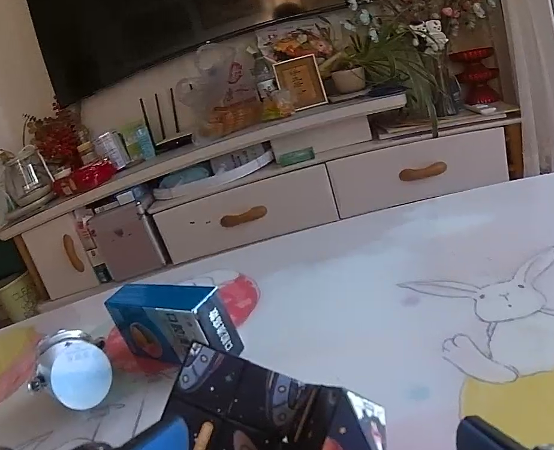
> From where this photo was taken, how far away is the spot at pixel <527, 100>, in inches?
The depth is 44.4 inches.
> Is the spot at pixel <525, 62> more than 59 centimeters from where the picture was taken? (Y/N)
Y.
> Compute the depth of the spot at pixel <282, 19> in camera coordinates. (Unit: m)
Approximately 1.380 meters.
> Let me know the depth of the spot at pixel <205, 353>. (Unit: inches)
7.5 inches.
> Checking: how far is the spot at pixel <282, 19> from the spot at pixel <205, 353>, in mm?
~1408 millimeters
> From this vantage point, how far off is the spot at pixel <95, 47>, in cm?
About 142.2 centimeters from the camera.
